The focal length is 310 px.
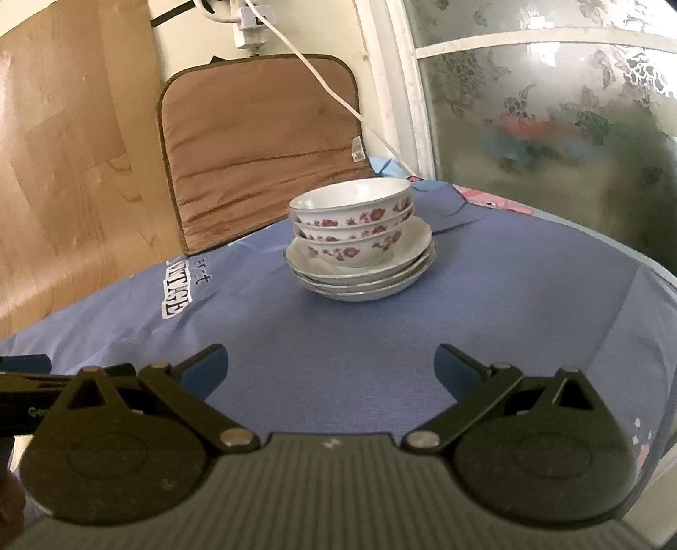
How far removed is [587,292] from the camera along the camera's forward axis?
18.1 centimetres

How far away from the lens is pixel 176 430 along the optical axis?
55 mm

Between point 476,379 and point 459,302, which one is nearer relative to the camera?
point 476,379

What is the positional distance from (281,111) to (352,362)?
47.1 cm

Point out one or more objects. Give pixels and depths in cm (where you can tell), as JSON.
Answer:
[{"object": "white plates", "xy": [364, 275], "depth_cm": 21.0}, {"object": "brown cushion", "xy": [262, 148], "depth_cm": 51.0}, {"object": "white cable", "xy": [323, 84]}, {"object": "blue cloth", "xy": [508, 296], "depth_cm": 20.3}]

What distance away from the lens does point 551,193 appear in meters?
0.422

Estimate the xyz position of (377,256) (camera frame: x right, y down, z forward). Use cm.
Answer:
(3.2, -1.1, 21.4)

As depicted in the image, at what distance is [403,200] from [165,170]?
425mm

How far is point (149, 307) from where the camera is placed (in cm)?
30.4

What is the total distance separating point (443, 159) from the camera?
0.608m

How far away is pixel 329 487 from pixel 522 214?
0.351m

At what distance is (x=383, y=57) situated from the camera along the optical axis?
0.529 meters

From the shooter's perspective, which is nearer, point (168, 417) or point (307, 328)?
point (168, 417)

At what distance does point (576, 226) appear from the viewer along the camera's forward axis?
264 mm

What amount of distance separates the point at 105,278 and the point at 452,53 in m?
0.725

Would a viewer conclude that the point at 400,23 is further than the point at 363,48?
No

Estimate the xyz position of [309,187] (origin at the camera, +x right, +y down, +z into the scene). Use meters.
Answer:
(-0.037, -0.154, 0.558)

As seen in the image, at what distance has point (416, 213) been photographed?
1.172 feet
